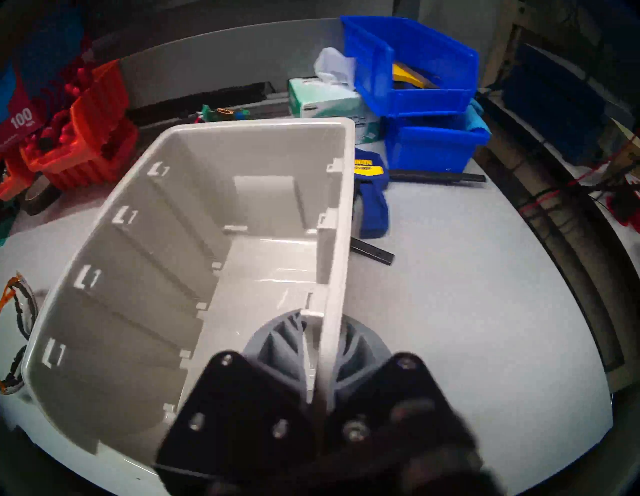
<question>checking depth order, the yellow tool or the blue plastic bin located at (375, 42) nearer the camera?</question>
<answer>the blue plastic bin</answer>
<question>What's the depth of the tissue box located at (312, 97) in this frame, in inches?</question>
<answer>12.1in</answer>
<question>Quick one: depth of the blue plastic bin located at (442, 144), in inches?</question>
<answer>10.3in</answer>
